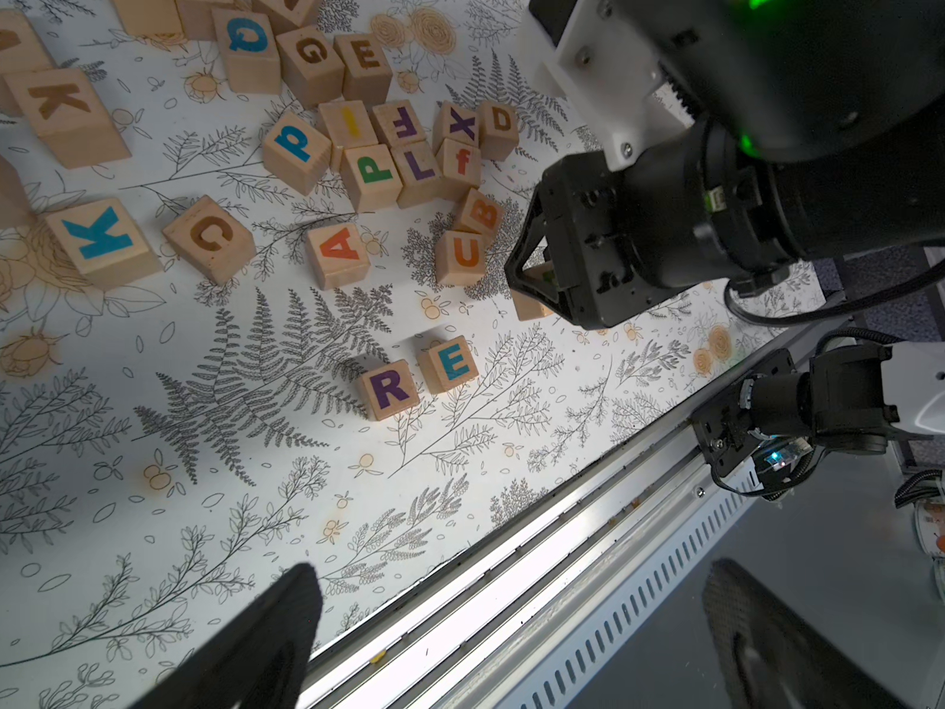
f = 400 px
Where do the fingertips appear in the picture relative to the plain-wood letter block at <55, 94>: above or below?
The fingertips appear below the plain-wood letter block at <55, 94> in the picture.
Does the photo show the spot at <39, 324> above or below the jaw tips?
The spot at <39, 324> appears above the jaw tips in the photo.
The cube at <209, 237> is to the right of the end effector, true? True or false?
false
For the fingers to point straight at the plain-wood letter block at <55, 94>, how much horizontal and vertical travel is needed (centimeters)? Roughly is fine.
Move 22cm to the left and 11cm up.
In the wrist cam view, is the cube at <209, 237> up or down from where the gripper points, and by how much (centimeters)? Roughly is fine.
You need 4cm up.
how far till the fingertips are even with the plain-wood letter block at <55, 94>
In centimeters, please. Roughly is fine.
17cm or so.
